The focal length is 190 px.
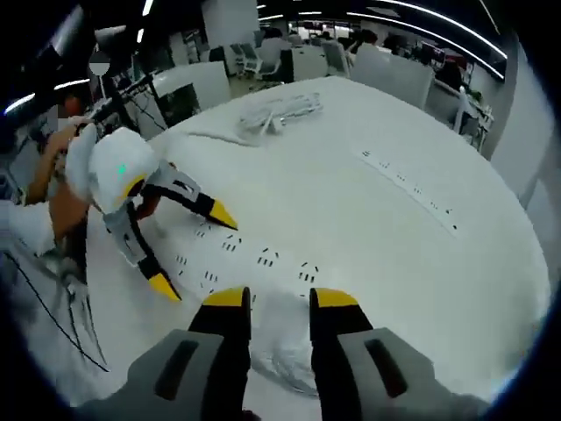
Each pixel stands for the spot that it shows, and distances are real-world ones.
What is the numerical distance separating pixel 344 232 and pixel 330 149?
0.186 meters

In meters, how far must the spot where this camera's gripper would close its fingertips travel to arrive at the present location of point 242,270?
0.087

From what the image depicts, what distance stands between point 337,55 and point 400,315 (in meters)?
2.015

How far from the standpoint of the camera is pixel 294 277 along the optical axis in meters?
0.195

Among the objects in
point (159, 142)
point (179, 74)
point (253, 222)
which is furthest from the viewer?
point (179, 74)

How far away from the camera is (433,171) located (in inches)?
12.21

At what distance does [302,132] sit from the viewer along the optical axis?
38.6 cm

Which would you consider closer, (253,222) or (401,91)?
(253,222)

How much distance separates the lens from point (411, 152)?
1.145ft

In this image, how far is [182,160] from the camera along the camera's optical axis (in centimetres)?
35.1

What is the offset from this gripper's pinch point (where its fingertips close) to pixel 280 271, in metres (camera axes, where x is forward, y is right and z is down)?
(0.070, -0.012, 0.014)

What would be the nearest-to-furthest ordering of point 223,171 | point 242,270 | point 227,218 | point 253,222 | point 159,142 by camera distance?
point 242,270 < point 227,218 < point 253,222 < point 223,171 < point 159,142

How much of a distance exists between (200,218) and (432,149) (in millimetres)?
574

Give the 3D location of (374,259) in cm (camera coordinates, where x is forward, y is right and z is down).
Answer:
(21.0, 12.1, 6.4)

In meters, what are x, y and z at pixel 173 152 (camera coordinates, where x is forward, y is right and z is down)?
(0.375, -0.253, -0.136)

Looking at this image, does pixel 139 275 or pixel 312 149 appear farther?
pixel 312 149

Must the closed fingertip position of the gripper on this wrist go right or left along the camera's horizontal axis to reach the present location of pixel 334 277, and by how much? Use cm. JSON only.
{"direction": "right", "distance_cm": 5.2}

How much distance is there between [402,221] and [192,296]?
0.311 metres

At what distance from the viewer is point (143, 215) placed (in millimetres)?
187

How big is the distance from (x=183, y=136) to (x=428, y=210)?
1.901 ft

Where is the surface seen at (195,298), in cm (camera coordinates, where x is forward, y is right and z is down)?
(18.6, -10.1, 10.7)

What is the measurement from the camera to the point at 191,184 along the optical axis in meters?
0.193

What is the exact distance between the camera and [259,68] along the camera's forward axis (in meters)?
2.347

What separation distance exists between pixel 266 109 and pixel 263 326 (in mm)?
436

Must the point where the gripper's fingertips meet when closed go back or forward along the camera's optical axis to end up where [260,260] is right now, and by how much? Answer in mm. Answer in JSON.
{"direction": "forward", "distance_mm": 78}

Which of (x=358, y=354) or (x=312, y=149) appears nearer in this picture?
(x=358, y=354)

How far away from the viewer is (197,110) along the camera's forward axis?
1.695m
